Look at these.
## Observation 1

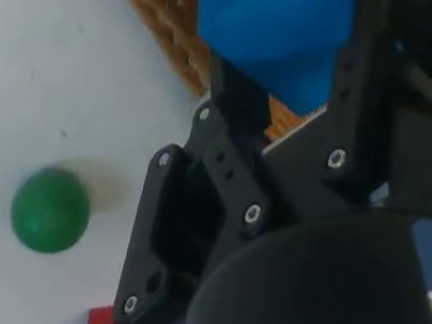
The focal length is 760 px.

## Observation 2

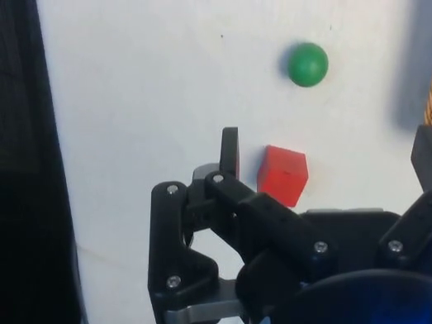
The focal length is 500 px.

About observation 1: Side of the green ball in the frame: left.
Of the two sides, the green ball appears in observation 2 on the right.
